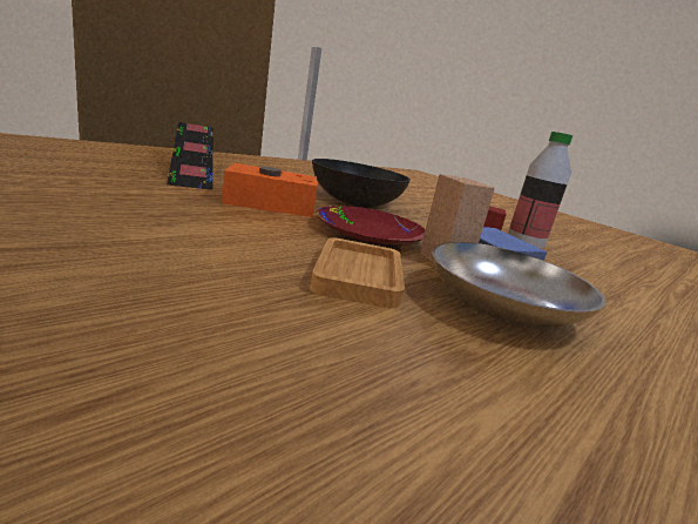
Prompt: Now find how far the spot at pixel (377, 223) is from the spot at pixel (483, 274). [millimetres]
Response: 180 mm

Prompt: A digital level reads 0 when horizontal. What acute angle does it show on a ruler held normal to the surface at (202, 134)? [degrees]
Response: 73 degrees

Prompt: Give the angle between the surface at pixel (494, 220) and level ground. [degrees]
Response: 90 degrees

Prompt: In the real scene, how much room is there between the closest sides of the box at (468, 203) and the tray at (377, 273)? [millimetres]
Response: 50 mm

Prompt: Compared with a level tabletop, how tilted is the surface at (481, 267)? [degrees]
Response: 40 degrees

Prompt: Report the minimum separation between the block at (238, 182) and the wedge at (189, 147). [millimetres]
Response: 25 mm

